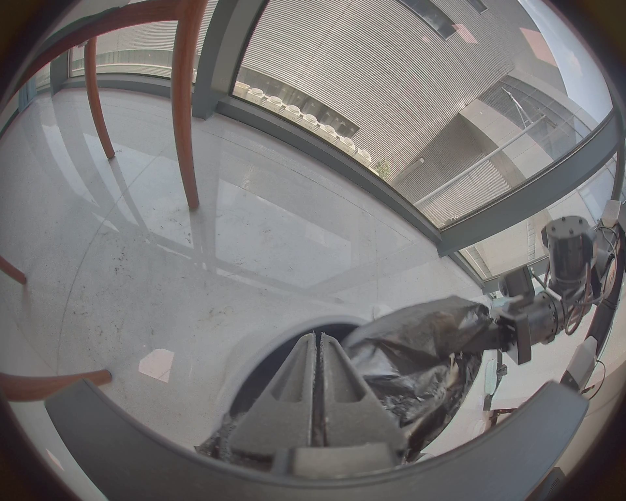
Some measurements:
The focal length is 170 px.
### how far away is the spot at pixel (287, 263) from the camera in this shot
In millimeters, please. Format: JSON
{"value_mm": 417}

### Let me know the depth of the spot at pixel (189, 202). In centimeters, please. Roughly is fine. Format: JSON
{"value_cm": 31}

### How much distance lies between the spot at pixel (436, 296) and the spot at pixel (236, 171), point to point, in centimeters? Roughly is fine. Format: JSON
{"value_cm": 105}

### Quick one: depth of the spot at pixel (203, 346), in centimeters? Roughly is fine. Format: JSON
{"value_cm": 26}

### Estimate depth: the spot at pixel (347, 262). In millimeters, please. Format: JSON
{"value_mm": 518}

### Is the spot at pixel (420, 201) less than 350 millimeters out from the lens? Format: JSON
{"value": false}

